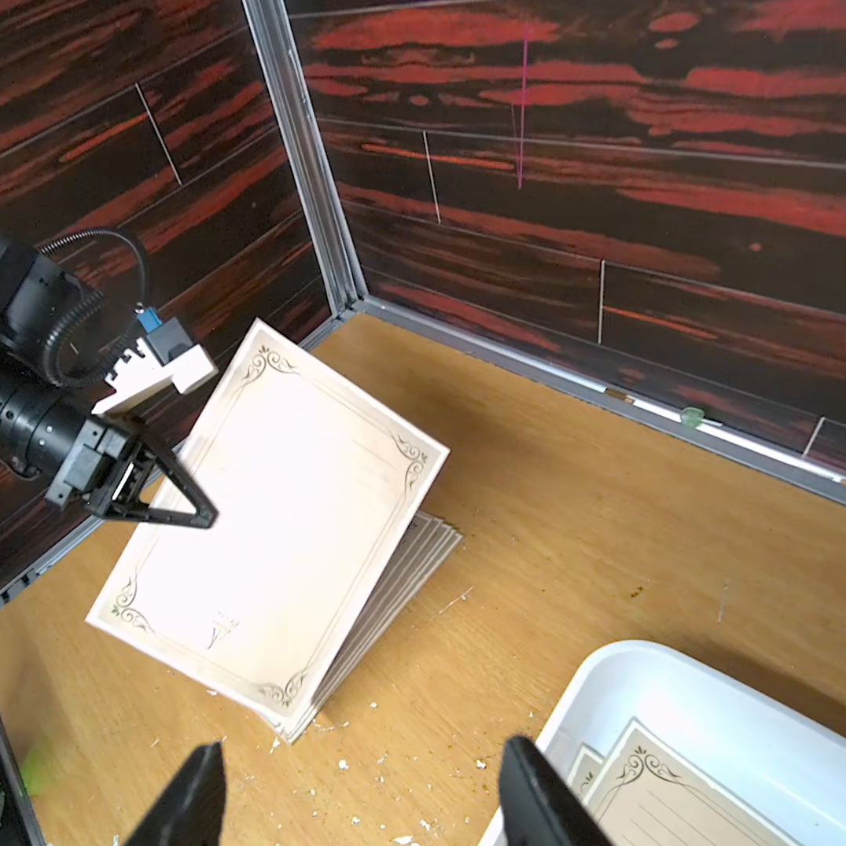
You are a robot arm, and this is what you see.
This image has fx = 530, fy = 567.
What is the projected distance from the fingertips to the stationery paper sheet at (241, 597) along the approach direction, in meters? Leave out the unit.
0.276

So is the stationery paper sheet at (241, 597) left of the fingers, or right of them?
left

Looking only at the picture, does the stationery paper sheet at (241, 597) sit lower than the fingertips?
no

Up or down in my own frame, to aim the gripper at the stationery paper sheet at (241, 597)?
down

